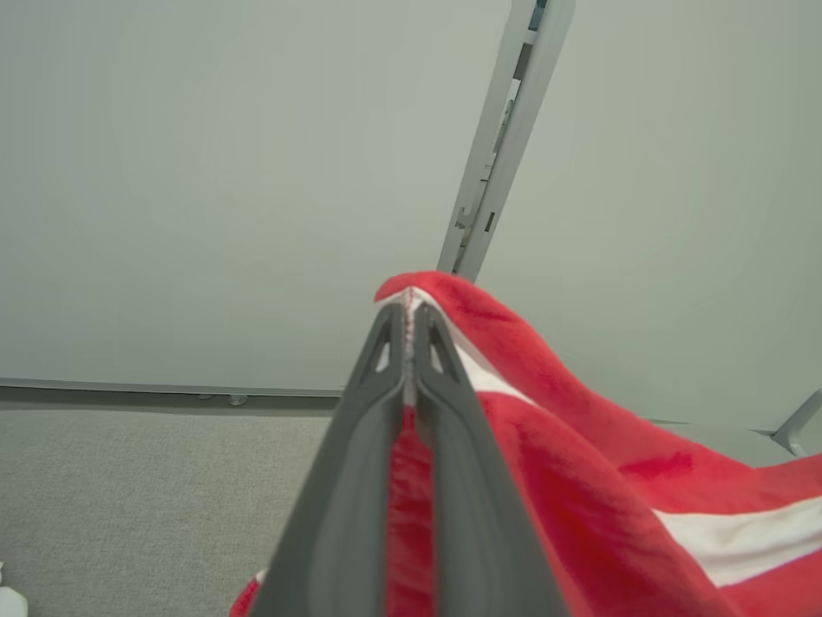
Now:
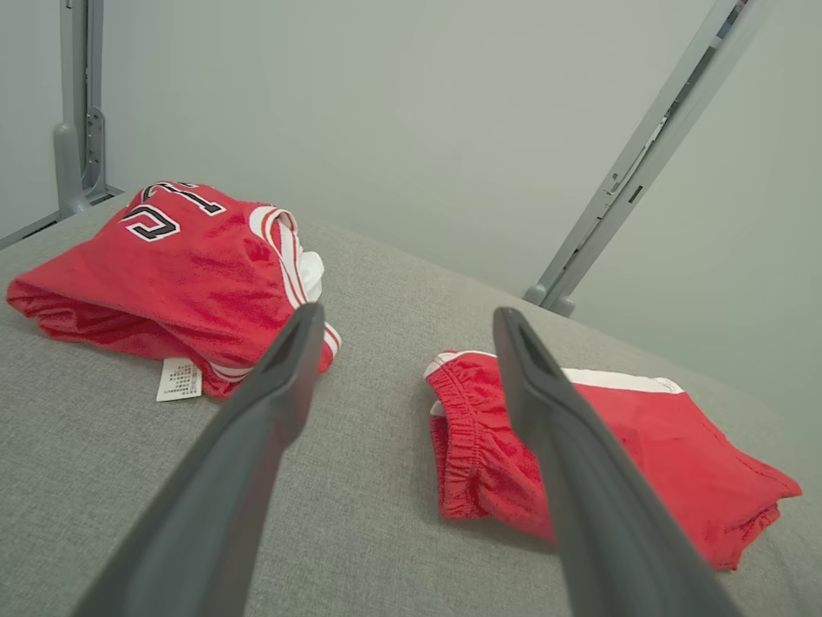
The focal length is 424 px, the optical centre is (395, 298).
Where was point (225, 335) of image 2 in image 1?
out of view
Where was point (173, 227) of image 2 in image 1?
out of view
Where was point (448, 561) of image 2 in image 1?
out of view
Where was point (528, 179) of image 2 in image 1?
[370, 231]
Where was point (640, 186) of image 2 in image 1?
[492, 212]
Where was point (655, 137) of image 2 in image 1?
[493, 156]
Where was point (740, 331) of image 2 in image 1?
[631, 316]
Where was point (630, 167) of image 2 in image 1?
[477, 194]
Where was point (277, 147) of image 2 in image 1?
[58, 269]
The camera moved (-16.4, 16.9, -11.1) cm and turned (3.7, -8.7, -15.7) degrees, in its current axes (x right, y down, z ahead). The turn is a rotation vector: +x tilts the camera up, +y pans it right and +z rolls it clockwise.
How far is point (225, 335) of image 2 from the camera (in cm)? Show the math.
Match in image 1: out of view, so can't triangulate
Estimated depth ≈ 24.6 cm
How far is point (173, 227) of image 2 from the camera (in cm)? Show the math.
Match in image 1: out of view, so can't triangulate
Estimated depth ≈ 26.0 cm
